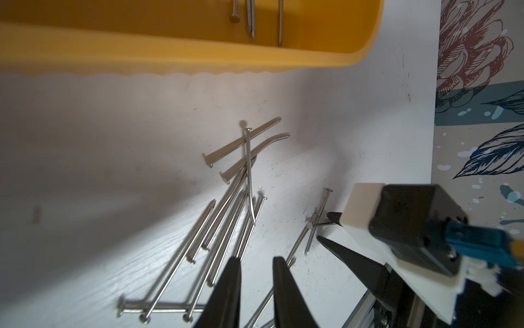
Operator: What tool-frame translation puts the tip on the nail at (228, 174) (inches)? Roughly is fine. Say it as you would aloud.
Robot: left: one inch, up: one inch, forward: two inches
